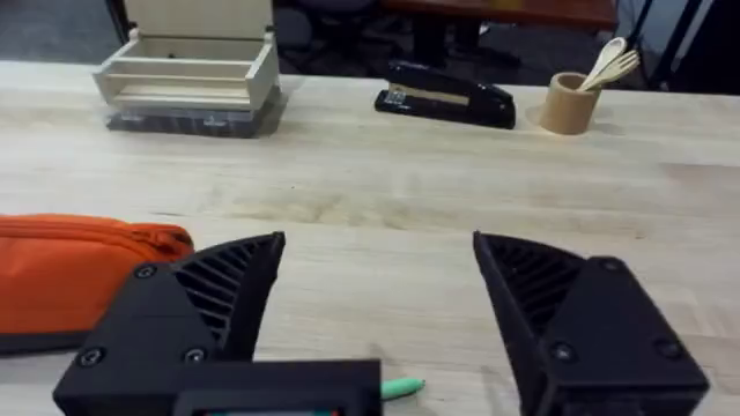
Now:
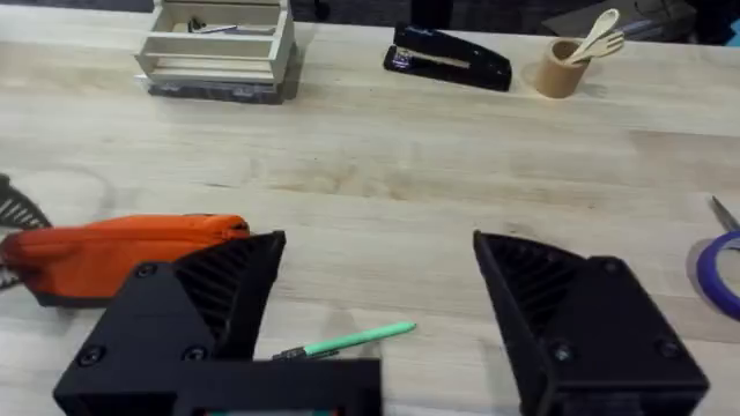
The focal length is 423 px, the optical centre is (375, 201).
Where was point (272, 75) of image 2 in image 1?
[249, 101]
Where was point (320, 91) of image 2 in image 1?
[303, 128]
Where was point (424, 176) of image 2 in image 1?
[425, 205]
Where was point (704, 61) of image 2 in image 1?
[715, 107]
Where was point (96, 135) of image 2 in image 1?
[32, 164]
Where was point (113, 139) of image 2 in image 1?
[51, 168]
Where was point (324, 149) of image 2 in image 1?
[303, 179]
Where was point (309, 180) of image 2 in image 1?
[282, 209]
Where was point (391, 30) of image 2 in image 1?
[383, 80]
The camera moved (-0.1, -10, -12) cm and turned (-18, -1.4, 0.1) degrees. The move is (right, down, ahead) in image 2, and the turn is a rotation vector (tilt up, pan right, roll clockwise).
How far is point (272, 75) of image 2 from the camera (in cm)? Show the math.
Match in image 1: (249, 101)
Lens distortion: small
Without the rotation = (249, 101) rotated by (18, 1.4, -0.1) degrees = (243, -54)
Shift in y = -54 - 75 = -129 px
Pixels from centre = -54 - 201 = -255 px
Depth = (focal length * move down - pixels from centre * move ahead) / shift = (423 * (-10) - (-255) * (-12)) / (-129) = (-4230 - 3060) / (-129) = -7290 / (-129) = 56.5 cm
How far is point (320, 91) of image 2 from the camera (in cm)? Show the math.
Match in image 1: (303, 128)
Lens distortion: small
Without the rotation = (303, 128) rotated by (18, 1.4, -0.1) degrees = (306, -21)
Shift in y = -21 - 91 = -112 px
Pixels from centre = -21 - 201 = -222 px
Depth = (focal length * move down - pixels from centre * move ahead) / shift = (423 * (-10) - (-222) * (-12)) / (-112) = (-4230 - 2664) / (-112) = -6894 / (-112) = 61.6 cm
